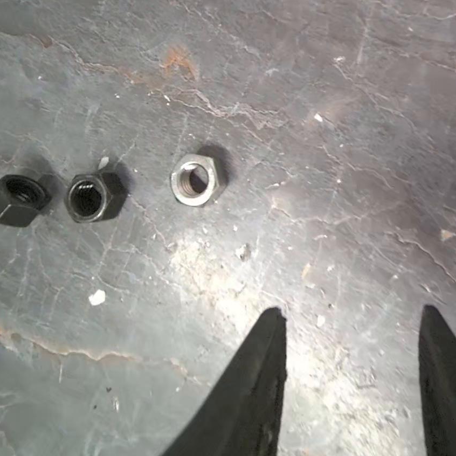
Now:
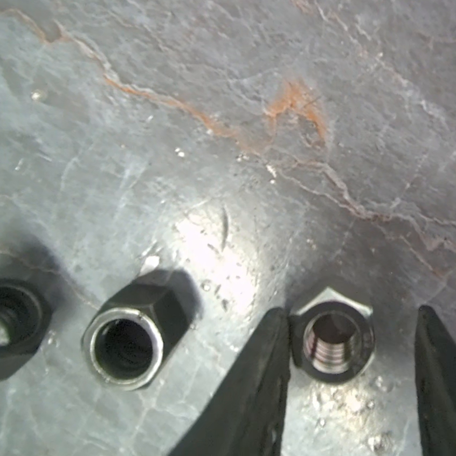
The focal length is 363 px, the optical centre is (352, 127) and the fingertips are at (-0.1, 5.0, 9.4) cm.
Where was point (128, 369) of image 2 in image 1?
[89, 209]
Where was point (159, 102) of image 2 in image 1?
[104, 70]
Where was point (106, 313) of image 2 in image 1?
[76, 179]
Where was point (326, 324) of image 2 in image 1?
[195, 177]
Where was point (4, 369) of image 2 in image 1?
[24, 217]
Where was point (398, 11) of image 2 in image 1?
[226, 0]
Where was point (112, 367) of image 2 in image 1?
[80, 208]
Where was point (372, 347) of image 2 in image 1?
[227, 186]
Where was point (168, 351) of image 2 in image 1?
[114, 205]
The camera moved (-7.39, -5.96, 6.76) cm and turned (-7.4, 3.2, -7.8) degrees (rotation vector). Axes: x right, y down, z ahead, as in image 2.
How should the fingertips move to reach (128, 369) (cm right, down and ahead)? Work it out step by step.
Same point in image 1: (89, 209)
Lens distortion: small
Without the rotation = (89, 209) rotated by (7.4, -3.2, 7.8) degrees = (55, 125)
Disparity in y = 125 - 369 = -244 px
Pixels from centre = 125 - 127 = -2 px
Depth = (focal length · move down - pixels from centre · move ahead) / disparity = (363 · (-5.96) - (-2) · 6.76) / (-244) = (-2163.48 - (-13.52)) / (-244) = -2149.96 / (-244) = 8.8 cm
Right of the camera ≈ -5.5 cm
Down from the camera ≈ 5.5 cm
From the fingertips = (right, down, depth) - fingertips = (-5.5, 5.5, 8.8) - (-0.1, 5.0, 9.4) = (-5.4, 0.5, -0.6) cm
Between the fingers? no
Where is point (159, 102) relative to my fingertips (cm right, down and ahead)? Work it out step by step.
Same point in image 1: (104, 70)
Lens distortion: small
Without the rotation = (104, 70) rotated by (7.4, -3.2, 7.8) degrees = (78, -20)
Disparity in y = -20 - 102 = -122 px
Pixels from centre = -20 - 127 = -147 px
Depth = (focal length · move down - pixels from centre · move ahead) / disparity = (363 · (-5.96) - (-147) · 6.76) / (-122) = (-2163.48 - (-993.72)) / (-122) = -1169.76 / (-122) = 9.6 cm
Right of the camera = (x - centre x) · depth / focal length = (159 - 352) · 9.6 / 363 = -5.1 cm
Down from the camera = (y - centre y) · depth / focal length = (102 - 127) · 9.6 / 363 = -0.7 cm
From the fingertips = (right, down, depth) - fingertips = (-5.1, -0.7, 9.6) - (-0.1, 5.0, 9.4) = (-5.0, -5.7, 0.2) cm
Between the fingers? no
